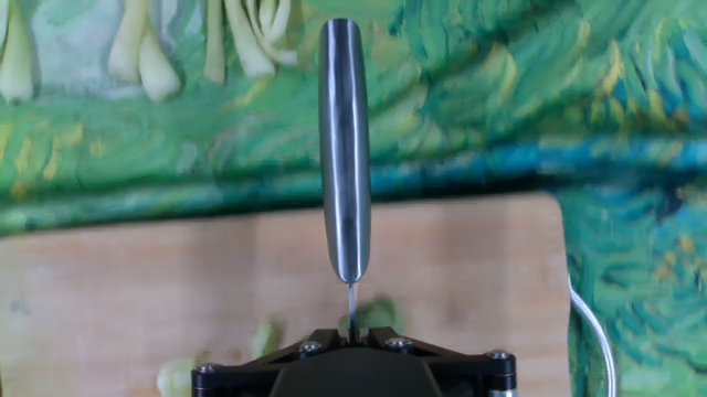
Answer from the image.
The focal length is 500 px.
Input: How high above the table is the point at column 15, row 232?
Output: 0.8 inches.
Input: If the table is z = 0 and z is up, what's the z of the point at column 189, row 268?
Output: 0.7 inches.
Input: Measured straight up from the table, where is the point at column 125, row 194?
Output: 0.8 inches.
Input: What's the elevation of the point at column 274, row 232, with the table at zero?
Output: 0.6 inches.
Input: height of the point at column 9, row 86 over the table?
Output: 0.0 inches.
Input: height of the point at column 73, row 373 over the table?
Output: 0.8 inches.
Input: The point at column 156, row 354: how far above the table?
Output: 0.7 inches.
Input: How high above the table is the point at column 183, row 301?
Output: 0.7 inches.
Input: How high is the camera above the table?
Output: 12.4 inches.
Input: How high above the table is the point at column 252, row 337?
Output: 0.7 inches.
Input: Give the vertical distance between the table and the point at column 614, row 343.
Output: 0.0 inches.
